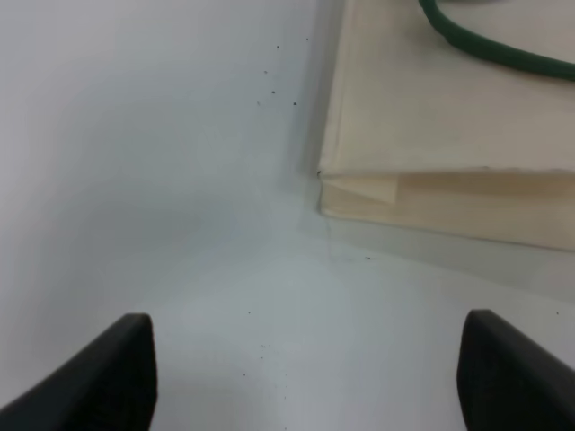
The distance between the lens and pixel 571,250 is 41 cm.
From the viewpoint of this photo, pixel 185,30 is 56 cm away.
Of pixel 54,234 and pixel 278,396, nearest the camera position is pixel 278,396.
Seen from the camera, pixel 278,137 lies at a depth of 48 cm.
